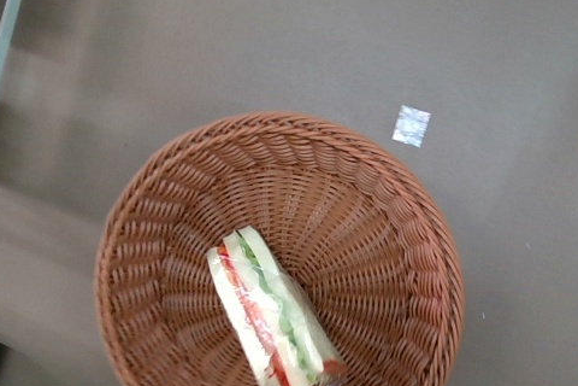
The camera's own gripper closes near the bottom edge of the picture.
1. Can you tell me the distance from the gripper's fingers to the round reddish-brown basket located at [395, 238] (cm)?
25.3
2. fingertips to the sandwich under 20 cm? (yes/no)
yes
